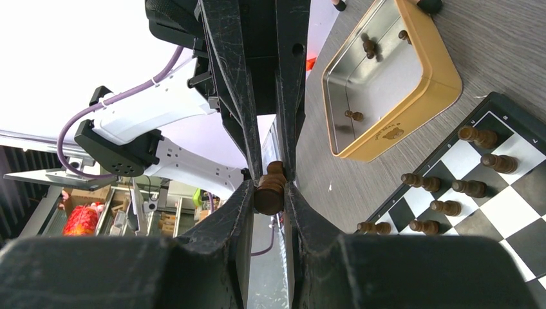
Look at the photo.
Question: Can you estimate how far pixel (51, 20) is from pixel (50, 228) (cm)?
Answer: around 424.1 cm

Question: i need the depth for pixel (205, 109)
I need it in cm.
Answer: around 35.6 cm

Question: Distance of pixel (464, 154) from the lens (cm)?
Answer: around 27.2 cm

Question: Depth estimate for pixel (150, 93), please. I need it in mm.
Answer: around 354 mm

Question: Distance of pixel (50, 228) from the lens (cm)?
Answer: around 375.9 cm

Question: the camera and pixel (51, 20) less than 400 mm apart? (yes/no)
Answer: no

